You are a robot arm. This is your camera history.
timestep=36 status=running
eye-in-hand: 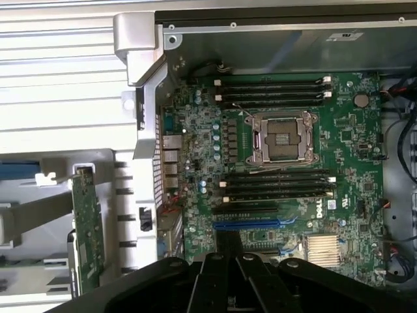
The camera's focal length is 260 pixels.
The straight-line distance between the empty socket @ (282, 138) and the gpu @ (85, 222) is twenty-eight centimetres.
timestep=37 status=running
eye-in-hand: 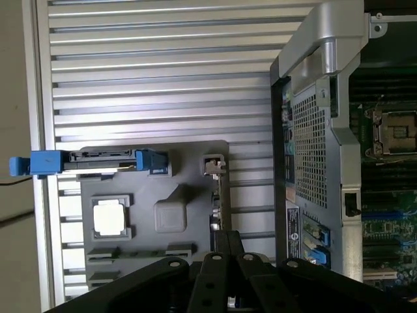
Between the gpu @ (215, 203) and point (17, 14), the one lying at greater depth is point (17, 14).
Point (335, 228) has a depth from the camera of twenty-two centimetres.
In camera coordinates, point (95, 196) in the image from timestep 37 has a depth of thirty-six centimetres.
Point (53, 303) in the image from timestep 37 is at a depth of thirty-eight centimetres.
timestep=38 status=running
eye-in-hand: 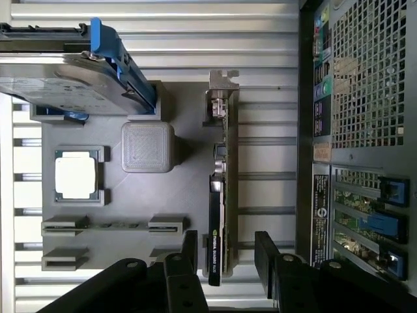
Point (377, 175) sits seventeen centimetres from the camera.
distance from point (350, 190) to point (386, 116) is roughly ten centimetres
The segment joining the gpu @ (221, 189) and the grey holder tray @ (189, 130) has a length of ten centimetres.
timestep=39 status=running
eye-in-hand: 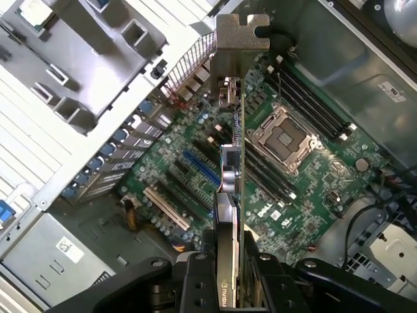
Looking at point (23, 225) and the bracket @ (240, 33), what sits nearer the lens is the bracket @ (240, 33).
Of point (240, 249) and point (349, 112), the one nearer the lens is point (240, 249).
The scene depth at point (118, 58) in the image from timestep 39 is forty centimetres.
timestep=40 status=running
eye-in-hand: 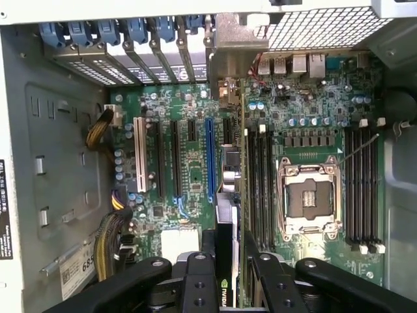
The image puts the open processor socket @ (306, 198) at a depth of thirty-one centimetres.
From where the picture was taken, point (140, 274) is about ten centimetres away.
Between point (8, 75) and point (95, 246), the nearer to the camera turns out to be point (8, 75).
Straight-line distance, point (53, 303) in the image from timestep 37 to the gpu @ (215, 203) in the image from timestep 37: thirty centimetres.
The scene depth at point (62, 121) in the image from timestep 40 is twenty-two centimetres.
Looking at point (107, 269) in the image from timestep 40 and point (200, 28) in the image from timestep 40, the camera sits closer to point (200, 28) in the image from timestep 40.
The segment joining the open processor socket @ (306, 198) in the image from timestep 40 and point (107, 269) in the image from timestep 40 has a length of twenty-three centimetres.
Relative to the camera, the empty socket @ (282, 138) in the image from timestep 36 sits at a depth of thirty-five centimetres.
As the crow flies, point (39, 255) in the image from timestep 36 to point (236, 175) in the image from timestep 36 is thirty-one centimetres.
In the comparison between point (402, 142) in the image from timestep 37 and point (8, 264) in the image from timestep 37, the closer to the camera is point (402, 142) in the image from timestep 37.
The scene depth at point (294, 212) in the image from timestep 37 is thirty-six centimetres.
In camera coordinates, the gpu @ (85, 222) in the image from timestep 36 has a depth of thirty-two centimetres.
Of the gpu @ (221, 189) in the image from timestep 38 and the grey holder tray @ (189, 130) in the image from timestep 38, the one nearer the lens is the gpu.
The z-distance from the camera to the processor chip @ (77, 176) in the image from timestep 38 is twenty-seven centimetres.
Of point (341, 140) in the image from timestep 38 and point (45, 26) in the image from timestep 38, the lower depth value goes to point (341, 140) in the image from timestep 38.
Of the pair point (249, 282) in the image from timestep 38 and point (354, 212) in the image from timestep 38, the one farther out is point (249, 282) in the image from timestep 38.
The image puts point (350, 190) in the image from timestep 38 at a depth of twenty-three centimetres.
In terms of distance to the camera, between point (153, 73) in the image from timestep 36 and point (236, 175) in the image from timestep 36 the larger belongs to point (236, 175) in the image from timestep 36.
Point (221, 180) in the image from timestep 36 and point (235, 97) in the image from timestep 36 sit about eleven centimetres from each other.
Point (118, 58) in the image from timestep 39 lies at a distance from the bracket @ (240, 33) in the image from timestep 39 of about thirty-three centimetres.
